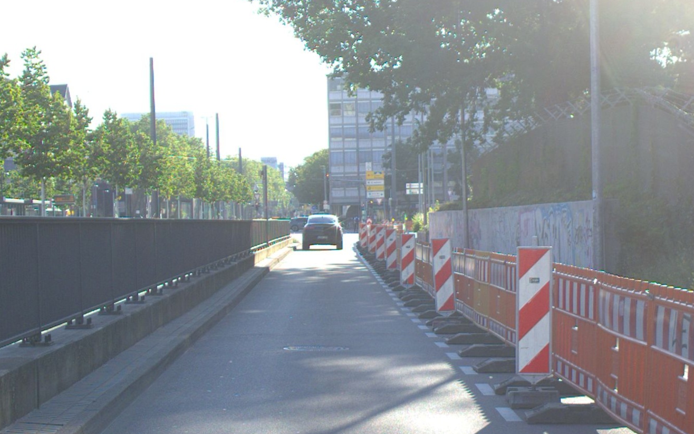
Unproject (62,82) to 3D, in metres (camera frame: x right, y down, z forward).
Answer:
(-9.11, -4.30, 57.95)

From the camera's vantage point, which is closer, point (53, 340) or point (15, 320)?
point (15, 320)

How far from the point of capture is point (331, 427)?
13.5 metres

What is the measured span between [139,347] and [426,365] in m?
3.06

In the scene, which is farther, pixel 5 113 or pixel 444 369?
pixel 5 113

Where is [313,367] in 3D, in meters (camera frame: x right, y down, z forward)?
(-0.35, 1.55, 18.69)

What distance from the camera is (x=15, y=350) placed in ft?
40.7

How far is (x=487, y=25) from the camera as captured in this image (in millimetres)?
60841

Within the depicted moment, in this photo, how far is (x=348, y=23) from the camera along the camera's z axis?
182ft

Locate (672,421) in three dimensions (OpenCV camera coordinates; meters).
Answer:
(1.97, 1.23, 10.97)

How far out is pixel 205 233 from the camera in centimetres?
3076

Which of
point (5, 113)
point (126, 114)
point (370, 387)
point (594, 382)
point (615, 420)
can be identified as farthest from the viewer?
point (126, 114)

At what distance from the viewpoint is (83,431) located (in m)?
11.9

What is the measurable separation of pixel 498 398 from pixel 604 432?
80.0 inches

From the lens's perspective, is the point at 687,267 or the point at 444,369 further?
the point at 687,267

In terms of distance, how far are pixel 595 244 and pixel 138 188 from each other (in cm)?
4728

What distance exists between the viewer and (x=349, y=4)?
2473 inches

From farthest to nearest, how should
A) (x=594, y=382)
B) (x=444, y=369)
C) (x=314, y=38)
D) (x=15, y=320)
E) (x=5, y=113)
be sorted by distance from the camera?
1. (x=314, y=38)
2. (x=5, y=113)
3. (x=444, y=369)
4. (x=594, y=382)
5. (x=15, y=320)

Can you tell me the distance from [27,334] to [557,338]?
14.3ft

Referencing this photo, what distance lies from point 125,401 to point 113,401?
0.32 ft

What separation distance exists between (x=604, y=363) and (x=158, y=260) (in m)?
9.71

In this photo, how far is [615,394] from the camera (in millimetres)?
13170

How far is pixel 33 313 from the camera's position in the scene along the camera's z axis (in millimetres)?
13292
